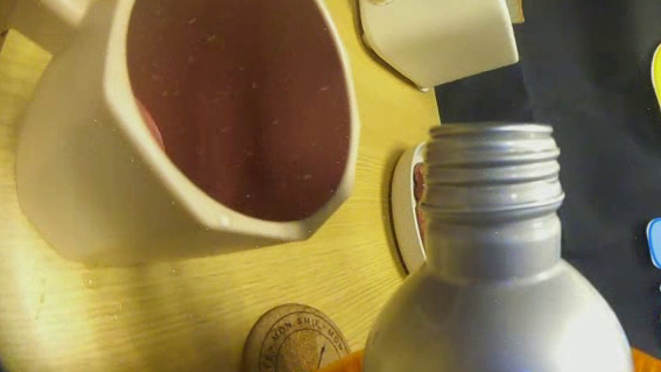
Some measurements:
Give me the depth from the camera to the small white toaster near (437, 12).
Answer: 348 millimeters
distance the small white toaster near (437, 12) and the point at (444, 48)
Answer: 62 millimeters
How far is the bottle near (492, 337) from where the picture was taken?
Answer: 64 millimeters
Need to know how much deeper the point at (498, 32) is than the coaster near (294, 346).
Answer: 175 millimeters
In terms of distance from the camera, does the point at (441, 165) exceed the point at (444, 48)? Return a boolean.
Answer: False
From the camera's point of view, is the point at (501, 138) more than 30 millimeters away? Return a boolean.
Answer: True
